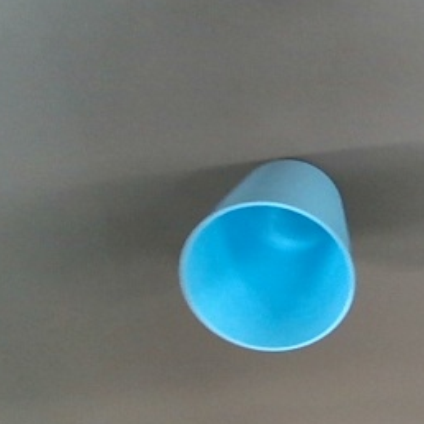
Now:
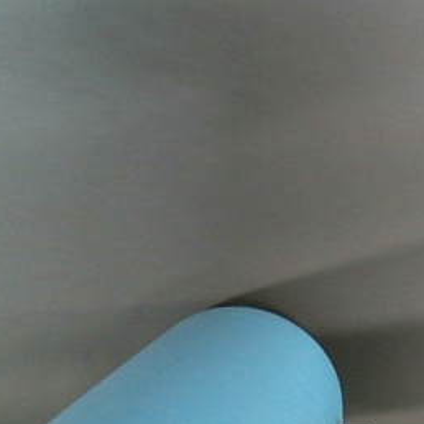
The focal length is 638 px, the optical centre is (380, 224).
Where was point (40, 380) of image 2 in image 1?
[156, 188]
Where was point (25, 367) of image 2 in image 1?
[148, 180]
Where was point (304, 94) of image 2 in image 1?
[302, 35]
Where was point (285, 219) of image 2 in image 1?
[291, 100]
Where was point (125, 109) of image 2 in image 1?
[213, 39]
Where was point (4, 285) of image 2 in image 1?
[142, 132]
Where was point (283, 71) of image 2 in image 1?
[292, 23]
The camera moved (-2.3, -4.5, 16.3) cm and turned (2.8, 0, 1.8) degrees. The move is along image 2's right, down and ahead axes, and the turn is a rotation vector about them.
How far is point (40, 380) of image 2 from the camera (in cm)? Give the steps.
Same point in image 1: (156, 188)
Lens distortion: small
Without the rotation = (156, 188) rotated by (-2.8, 0, -1.8) degrees = (156, 226)
Disparity in y = 226 - 380 = -154 px
Pixels from centre = 226 - 224 = 2 px
Depth = (focal length × move down - pixels from centre × move ahead) / disparity = (638 × (-4.5) - 2 × 16.3) / (-154) = (-2871 - 32.6) / (-154) = -2903.6 / (-154) = 18.9 cm
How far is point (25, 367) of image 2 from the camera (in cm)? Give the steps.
Same point in image 1: (148, 180)
Lens distortion: small
Without the rotation = (148, 180) rotated by (-2.8, 0, -1.8) degrees = (148, 219)
Disparity in y = 219 - 367 = -148 px
Pixels from centre = 219 - 224 = -5 px
Depth = (focal length × move down - pixels from centre × move ahead) / disparity = (638 × (-4.5) - (-5) × 16.3) / (-148) = (-2871 - (-81.5)) / (-148) = -2789.5 / (-148) = 18.8 cm
